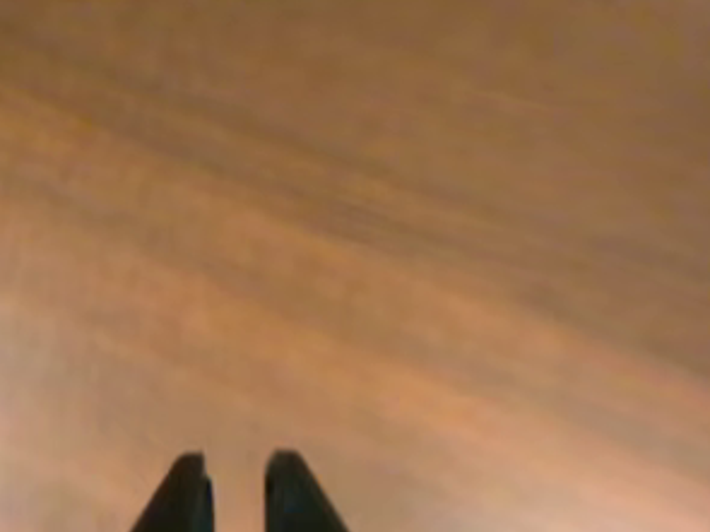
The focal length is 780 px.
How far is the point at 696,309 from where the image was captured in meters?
0.420

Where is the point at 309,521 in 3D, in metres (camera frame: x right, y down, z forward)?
(-0.005, 0.024, 0.077)

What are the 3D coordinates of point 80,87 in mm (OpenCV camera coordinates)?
(-147, -95, 399)

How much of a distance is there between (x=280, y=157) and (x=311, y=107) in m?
0.031

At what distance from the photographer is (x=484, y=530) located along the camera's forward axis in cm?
41.8

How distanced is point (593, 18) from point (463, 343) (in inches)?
7.06

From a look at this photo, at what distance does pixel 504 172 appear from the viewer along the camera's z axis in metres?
0.412

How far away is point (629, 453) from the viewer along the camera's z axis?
0.420 m

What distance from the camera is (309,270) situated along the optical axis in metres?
0.409

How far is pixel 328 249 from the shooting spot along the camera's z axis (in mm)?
409

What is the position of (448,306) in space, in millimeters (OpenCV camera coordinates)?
(46, 20, 413)

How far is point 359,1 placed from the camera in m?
0.405

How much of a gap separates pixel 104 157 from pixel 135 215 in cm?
3.5

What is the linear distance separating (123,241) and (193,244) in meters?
0.037

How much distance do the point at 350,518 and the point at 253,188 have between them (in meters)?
0.177

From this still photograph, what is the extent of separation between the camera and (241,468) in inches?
16.15

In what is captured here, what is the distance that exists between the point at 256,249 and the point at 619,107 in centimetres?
19.9

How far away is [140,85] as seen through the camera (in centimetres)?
40.1
